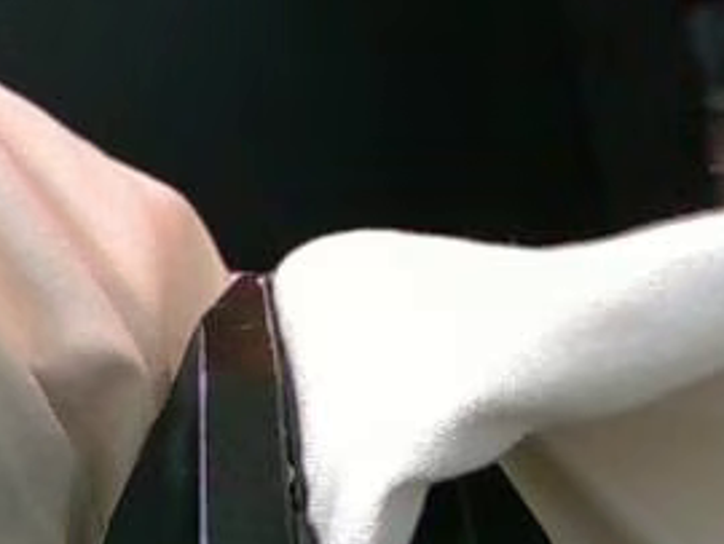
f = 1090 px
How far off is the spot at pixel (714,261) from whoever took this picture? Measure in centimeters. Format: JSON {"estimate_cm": 7.4}
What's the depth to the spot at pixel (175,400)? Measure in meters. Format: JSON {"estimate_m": 0.080}
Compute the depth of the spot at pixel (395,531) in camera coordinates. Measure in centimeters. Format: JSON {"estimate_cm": 7.1}
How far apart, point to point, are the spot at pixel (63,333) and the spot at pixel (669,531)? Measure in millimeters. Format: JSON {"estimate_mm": 49}
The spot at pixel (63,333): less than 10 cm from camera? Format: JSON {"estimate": true}
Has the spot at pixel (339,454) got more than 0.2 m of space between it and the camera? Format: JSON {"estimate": false}
